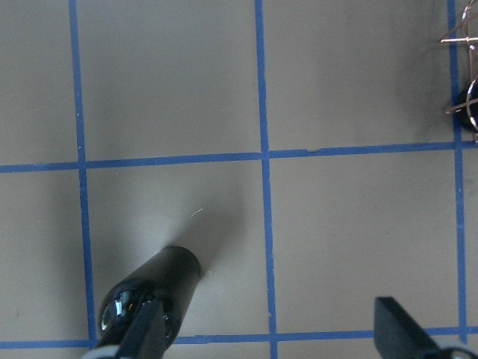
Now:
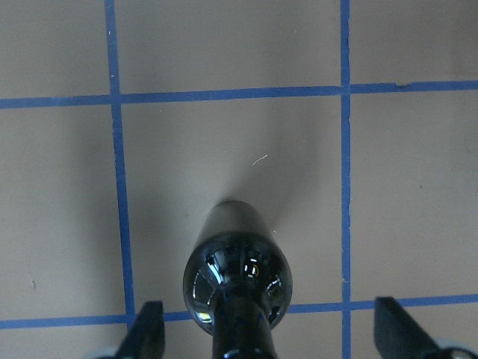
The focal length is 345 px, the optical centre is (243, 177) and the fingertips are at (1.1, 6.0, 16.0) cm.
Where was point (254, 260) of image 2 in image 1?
[149, 301]
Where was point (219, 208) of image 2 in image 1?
[159, 252]
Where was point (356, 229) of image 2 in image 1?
[279, 271]
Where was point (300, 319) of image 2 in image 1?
[232, 348]
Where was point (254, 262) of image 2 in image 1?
[148, 303]
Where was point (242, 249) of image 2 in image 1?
[143, 292]
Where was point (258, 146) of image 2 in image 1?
[195, 201]
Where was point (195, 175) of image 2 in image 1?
[145, 225]
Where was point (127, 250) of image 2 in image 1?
[90, 285]
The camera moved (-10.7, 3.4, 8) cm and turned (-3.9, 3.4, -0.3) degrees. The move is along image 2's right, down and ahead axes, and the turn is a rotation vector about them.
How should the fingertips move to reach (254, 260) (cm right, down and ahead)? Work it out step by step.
Same point in image 1: (149, 301)
Lens distortion: small
With the camera's turn undone = (149, 301) rotated by (3.9, -3.4, 0.3) degrees = (128, 276)
Parallax in x = 128 - 254 = -126 px
Pixels from centre = 128 - 243 = -115 px
Depth = (focal length * move right - pixels from centre * move ahead) / parallax = (345 * (-10.7) - (-115) * 8) / (-126) = (-3691.5 - (-920)) / (-126) = -2771.5 / (-126) = 22.0 cm
Right of the camera = (x - centre x) * depth / focal length = (254 - 243) * 22.0 / 345 = 0.7 cm
Down from the camera = (y - centre y) * depth / focal length = (260 - 177) * 22.0 / 345 = 5.3 cm
Offset = (right, down, depth) - fingertips = (0.7, 5.3, 22.0) - (1.1, 6.0, 16.0) = (-0.4, -0.7, 6.0) cm
Between the fingers? no
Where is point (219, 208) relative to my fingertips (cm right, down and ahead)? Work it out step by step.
Same point in image 1: (159, 252)
Lens distortion: small
With the camera's turn undone = (159, 252) rotated by (3.9, -3.4, 0.3) degrees = (138, 228)
Parallax in x = 138 - 219 = -81 px
Pixels from centre = 138 - 243 = -105 px
Depth = (focal length * move right - pixels from centre * move ahead) / parallax = (345 * (-10.7) - (-105) * 8) / (-81) = (-3691.5 - (-840)) / (-81) = -2851.5 / (-81) = 35.2 cm
Right of the camera = (x - centre x) * depth / focal length = (219 - 243) * 35.2 / 345 = -2.4 cm
Down from the camera = (y - centre y) * depth / focal length = (208 - 177) * 35.2 / 345 = 3.2 cm
Offset = (right, down, depth) - fingertips = (-2.4, 3.2, 35.2) - (1.1, 6.0, 16.0) = (-3.5, -2.8, 19.2) cm
Between the fingers? no
